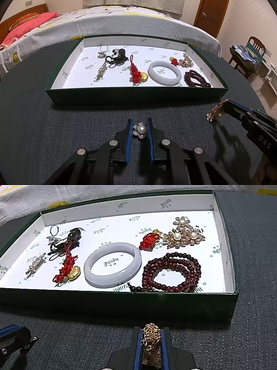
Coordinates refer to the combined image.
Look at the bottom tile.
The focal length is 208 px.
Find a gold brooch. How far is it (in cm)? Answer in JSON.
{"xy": [151, 347], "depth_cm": 12.5}
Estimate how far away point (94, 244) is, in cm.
28.3
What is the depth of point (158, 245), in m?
0.25
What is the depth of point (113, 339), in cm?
17.0
